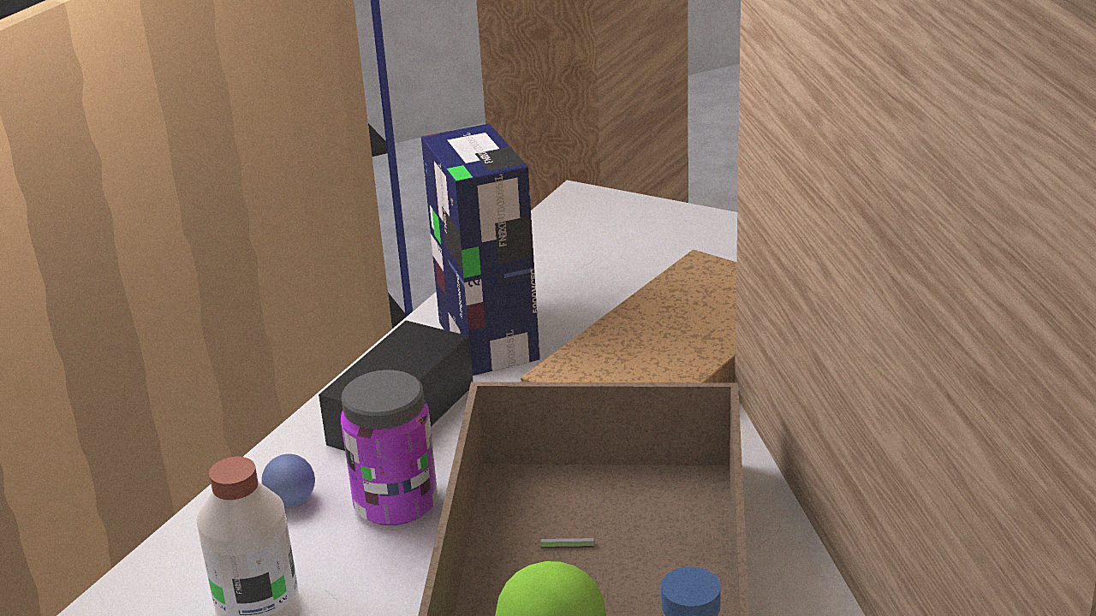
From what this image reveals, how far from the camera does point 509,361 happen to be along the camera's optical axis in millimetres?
1298

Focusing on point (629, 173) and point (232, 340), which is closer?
point (232, 340)

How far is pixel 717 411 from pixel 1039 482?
415 millimetres

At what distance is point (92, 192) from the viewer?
1.367m

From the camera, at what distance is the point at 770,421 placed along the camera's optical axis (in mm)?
1162

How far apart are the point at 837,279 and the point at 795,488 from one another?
216 mm

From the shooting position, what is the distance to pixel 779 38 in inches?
39.80

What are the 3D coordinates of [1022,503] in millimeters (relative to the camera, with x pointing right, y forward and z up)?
(236, 755, -97)

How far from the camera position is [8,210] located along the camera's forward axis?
1283 mm

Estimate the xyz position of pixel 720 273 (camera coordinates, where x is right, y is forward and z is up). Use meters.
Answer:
(0.155, 1.361, 0.031)

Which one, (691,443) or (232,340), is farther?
(232,340)

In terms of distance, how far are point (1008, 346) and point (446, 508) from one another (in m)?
0.413

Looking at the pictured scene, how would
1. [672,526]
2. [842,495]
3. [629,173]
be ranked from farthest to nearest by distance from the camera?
[629,173]
[672,526]
[842,495]

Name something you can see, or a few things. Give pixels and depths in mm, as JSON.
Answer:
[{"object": "jar", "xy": [389, 447], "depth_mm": 1079}, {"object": "bottle", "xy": [247, 544], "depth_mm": 986}]

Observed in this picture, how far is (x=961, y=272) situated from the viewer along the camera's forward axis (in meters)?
0.786

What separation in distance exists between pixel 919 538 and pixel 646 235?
2.124ft

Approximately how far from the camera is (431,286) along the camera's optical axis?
2.937 metres

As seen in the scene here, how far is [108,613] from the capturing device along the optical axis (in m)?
1.051
